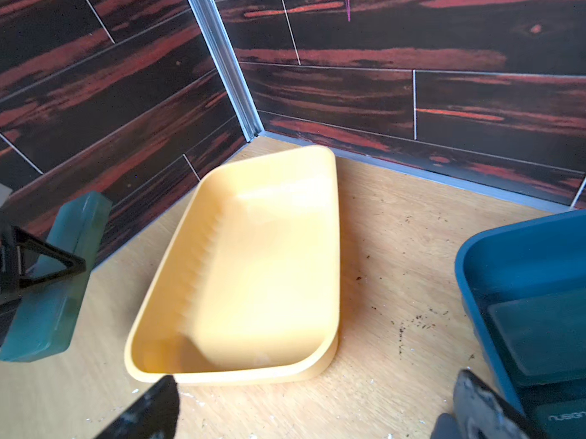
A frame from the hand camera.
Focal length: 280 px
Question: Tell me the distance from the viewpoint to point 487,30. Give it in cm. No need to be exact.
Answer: 31cm

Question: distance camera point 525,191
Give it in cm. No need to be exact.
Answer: 39cm

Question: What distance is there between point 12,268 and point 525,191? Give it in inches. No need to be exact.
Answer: 24in

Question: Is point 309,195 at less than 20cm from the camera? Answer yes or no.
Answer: no

